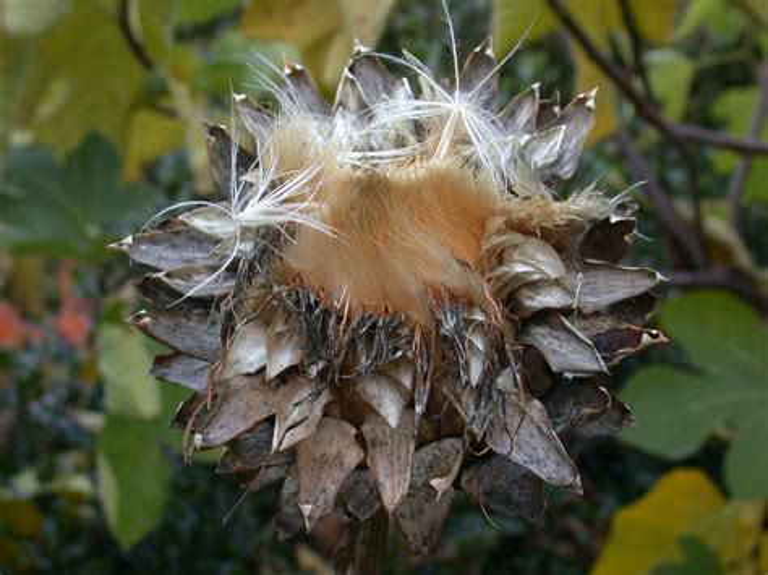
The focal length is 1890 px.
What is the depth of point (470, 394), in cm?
39.8
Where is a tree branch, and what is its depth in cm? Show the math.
Pixel: (660, 201)
Opposite edges: (618, 130), (700, 266)
Apparent size = √((700 − 618)² + (266 − 130)²) = 159 px
True size ≈ 5.7 cm
Depth = focal length × true size / apparent size = 1890 × 5.7 / 159 = 67.8 cm
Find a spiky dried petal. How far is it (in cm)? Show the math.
Pixel: (425, 494)
Opposite edges: (413, 553), (443, 439)
Apparent size = √((443 − 413)² + (553 − 439)²) = 118 px
True size ≈ 2.5 cm
Depth = focal length × true size / apparent size = 1890 × 2.5 / 118 = 40.0 cm
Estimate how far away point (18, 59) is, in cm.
53.6
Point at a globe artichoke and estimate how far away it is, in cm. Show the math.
Pixel: (399, 298)
Opposite edges: (146, 332), (657, 274)
Apparent size = √((657 − 146)² + (332 − 274)²) = 514 px
True size ≈ 11.0 cm
Depth = focal length × true size / apparent size = 1890 × 11.0 / 514 = 40.4 cm
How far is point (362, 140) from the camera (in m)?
0.422
